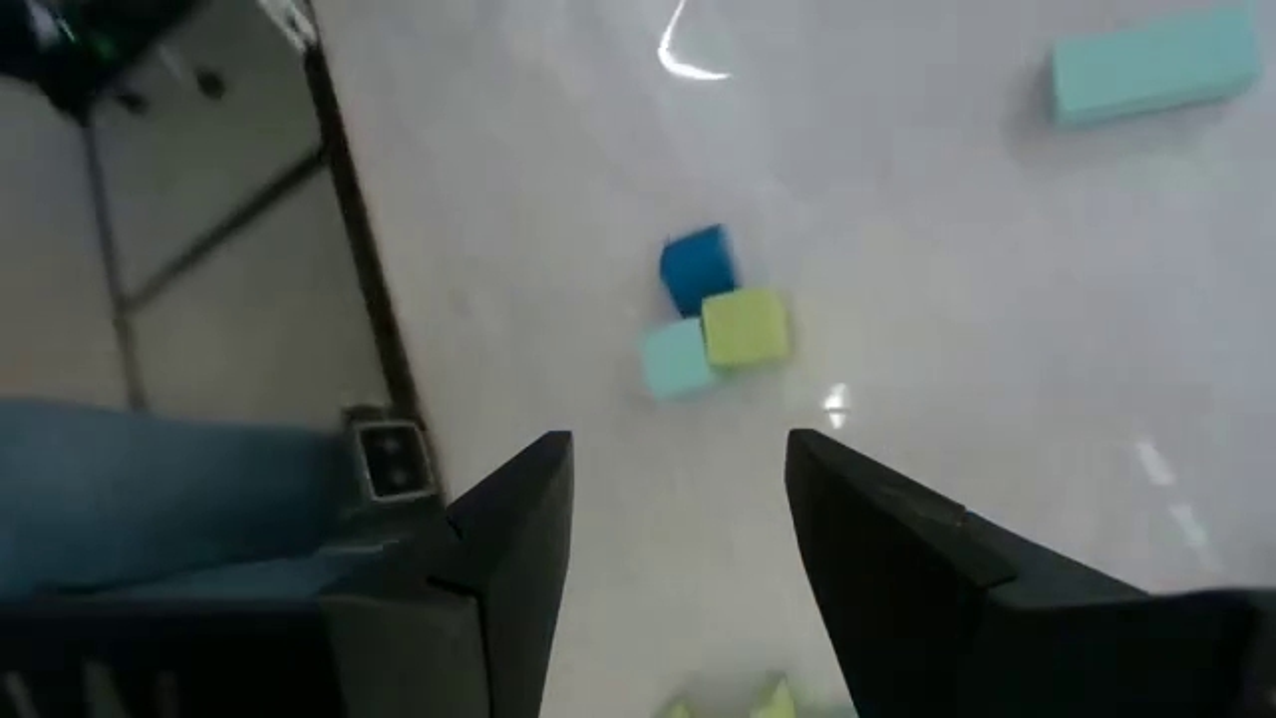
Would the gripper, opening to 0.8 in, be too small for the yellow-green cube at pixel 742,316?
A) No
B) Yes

B

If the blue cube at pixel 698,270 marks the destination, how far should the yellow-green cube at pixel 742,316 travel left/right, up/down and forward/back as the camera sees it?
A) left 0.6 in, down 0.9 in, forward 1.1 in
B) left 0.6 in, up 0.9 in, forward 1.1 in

B

